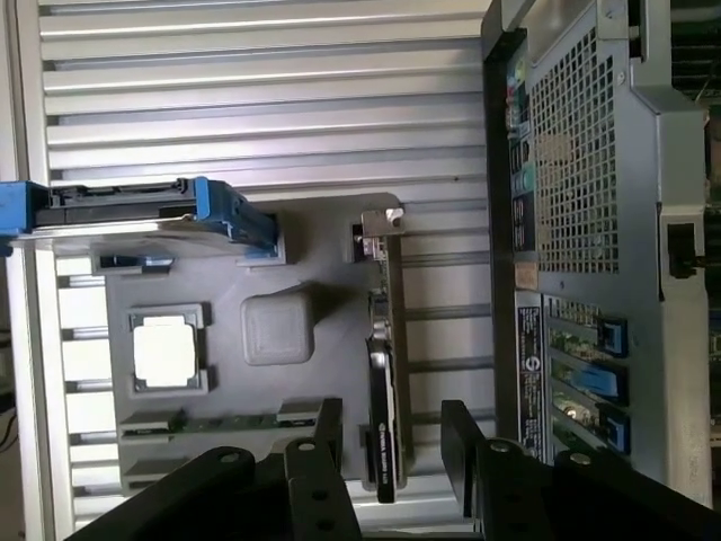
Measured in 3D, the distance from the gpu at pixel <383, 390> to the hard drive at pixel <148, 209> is 153 millimeters.
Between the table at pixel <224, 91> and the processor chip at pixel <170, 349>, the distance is 192 millimeters.
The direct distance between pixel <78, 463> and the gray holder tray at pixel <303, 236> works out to 245 millimeters.
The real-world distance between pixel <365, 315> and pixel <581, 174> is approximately 171 millimeters.
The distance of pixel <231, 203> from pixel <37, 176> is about 243 millimeters.
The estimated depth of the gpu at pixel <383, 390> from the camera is 249 millimeters.
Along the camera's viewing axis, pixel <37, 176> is 326 millimeters out.
